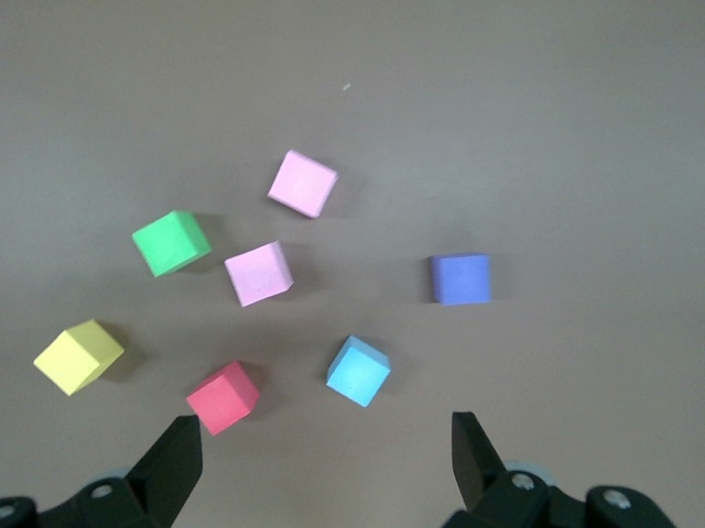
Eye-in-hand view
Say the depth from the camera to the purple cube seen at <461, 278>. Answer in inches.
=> Close to 20.9 in.
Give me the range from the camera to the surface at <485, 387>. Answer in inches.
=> Somewhere near 23.8 in.
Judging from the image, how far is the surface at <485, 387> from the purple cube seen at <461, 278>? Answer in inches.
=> Close to 7.2 in.
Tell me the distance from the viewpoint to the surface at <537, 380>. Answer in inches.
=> The camera is 23.8 in from the surface at <537, 380>.
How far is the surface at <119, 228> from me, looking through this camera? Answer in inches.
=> 22.9 in.
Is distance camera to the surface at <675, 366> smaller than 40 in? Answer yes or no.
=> yes
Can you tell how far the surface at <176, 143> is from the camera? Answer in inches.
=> Maybe 22.5 in.
